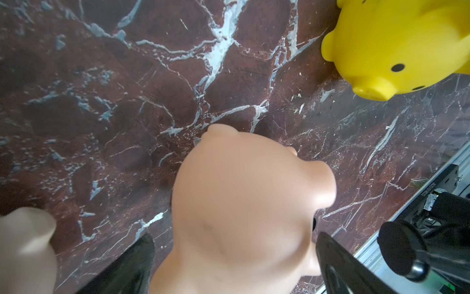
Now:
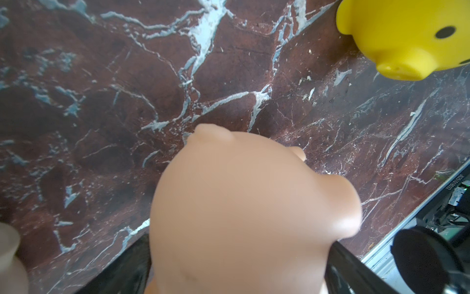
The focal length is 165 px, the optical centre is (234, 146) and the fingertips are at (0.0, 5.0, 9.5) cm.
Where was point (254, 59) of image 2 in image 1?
[255, 79]
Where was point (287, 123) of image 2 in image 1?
[282, 132]
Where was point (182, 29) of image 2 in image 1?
[198, 54]
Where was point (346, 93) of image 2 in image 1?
[331, 109]
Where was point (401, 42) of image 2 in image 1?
[369, 70]
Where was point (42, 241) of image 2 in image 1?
[67, 230]
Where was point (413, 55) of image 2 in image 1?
[377, 82]
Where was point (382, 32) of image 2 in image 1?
[356, 61]
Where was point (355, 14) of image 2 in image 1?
[336, 45]
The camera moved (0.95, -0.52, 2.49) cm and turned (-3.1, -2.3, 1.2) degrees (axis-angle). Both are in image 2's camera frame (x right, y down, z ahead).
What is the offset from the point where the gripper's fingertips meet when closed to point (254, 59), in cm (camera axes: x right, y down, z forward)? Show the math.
Same point in image 1: (255, 79)
Lens distortion: small
With the camera's turn undone = (255, 79) rotated by (3.1, 2.3, -1.2) degrees = (261, 67)
Parallax in y = 67 − 59 = 8 px, too small to triangulate
Depth by eye ≈ 13.7 cm
Right of the camera ≈ 1.7 cm
Down from the camera ≈ -6.8 cm
Offset = (right, down, depth) − fingertips = (1.7, -6.8, 13.7) − (0.0, 5.0, 9.5) = (1.7, -11.8, 4.2) cm
Would the fingertips close on that exact spot? no
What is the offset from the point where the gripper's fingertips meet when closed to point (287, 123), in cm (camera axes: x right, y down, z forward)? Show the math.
Same point in image 1: (282, 132)
Lens distortion: small
With the camera's turn undone = (282, 132) rotated by (3.1, 2.3, -1.2) degrees = (289, 122)
Parallax in x = 289 − 287 = 2 px, too small to triangulate
Depth by eye ≈ 16.5 cm
Right of the camera ≈ 5.4 cm
Down from the camera ≈ -2.1 cm
Offset = (right, down, depth) − fingertips = (5.4, -2.1, 16.5) − (0.0, 5.0, 9.5) = (5.4, -7.1, 7.0) cm
Would the fingertips close on that exact spot? no
